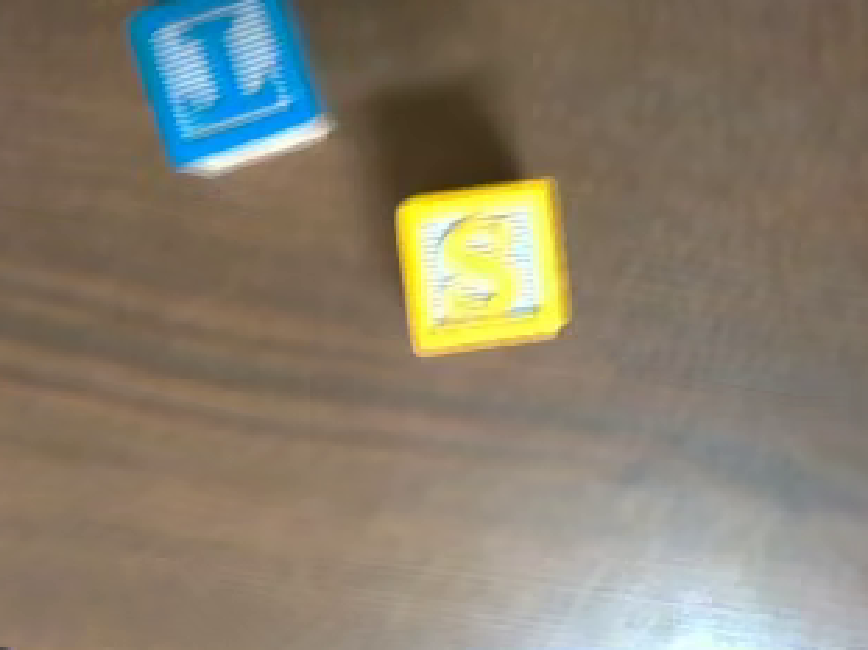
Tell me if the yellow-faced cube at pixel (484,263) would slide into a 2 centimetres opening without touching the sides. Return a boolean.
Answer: false
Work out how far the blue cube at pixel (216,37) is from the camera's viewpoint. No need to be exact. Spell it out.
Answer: seventeen centimetres
